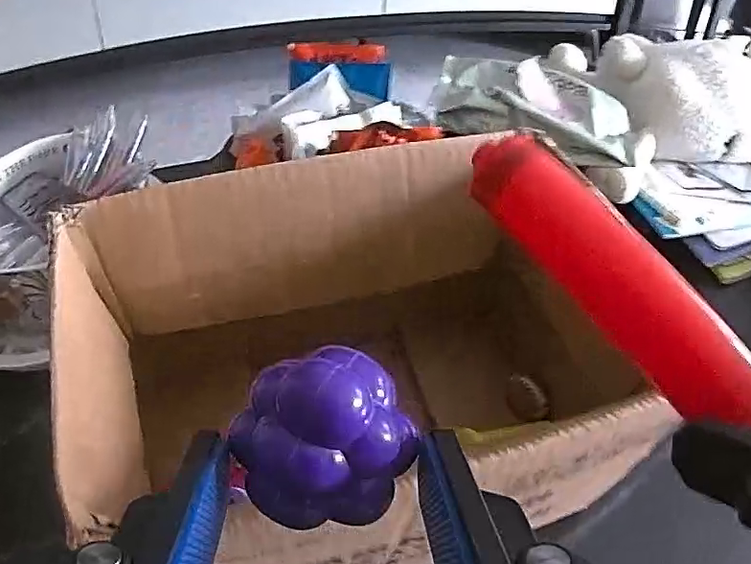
Q: If the purple grape toy stays put and the red tube is nudged so they separate, which way is the red tube nudged, right or left, as the camera sees it?
A: right
Q: Suppose something hits the red tube on the side next to the purple grape toy. Does the red tube move left or right in the image?
A: right
